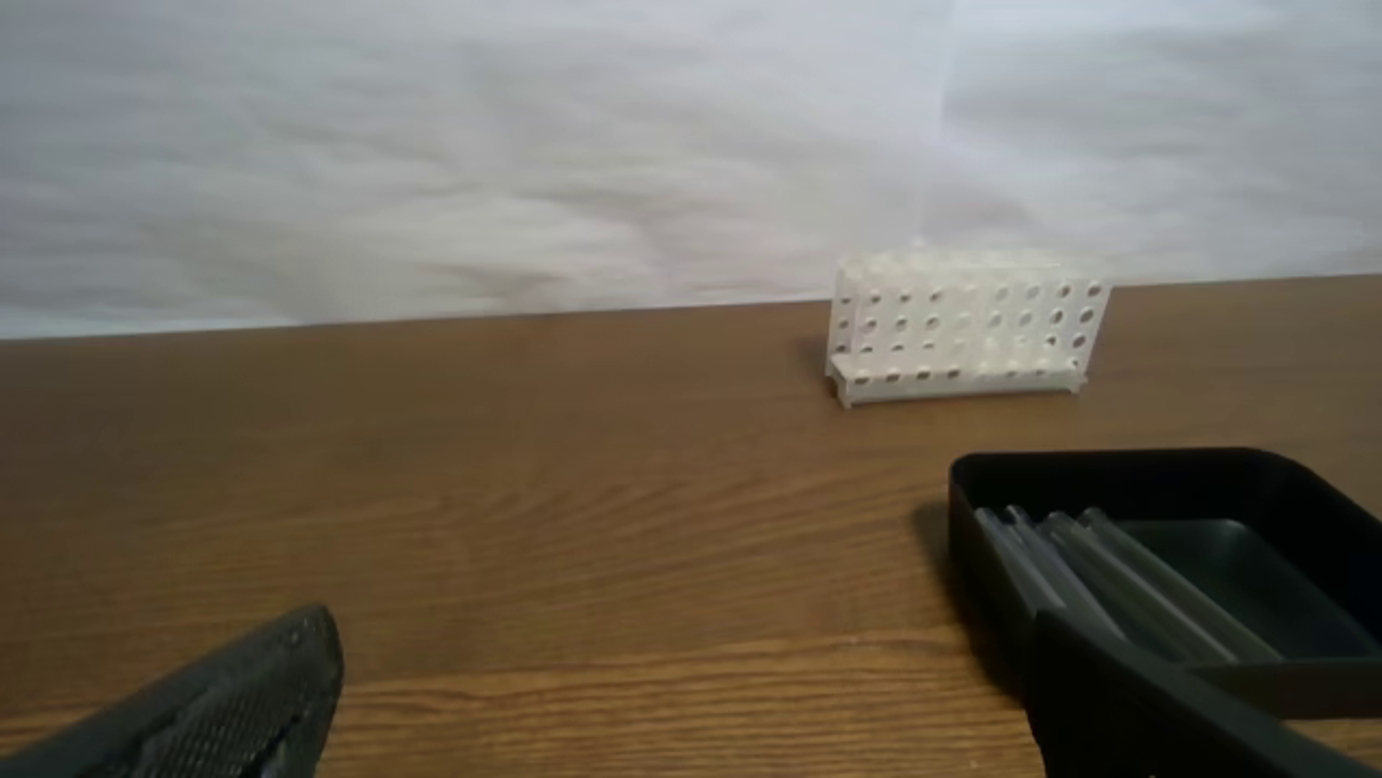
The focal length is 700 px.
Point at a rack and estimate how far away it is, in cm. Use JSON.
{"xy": [966, 327], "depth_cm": 46.7}
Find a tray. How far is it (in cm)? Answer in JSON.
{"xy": [1143, 467], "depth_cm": 36.1}
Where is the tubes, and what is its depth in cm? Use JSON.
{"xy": [1123, 584], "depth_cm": 33.5}
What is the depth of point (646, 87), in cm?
55.1
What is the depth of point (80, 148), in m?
0.53
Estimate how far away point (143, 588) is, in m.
0.34
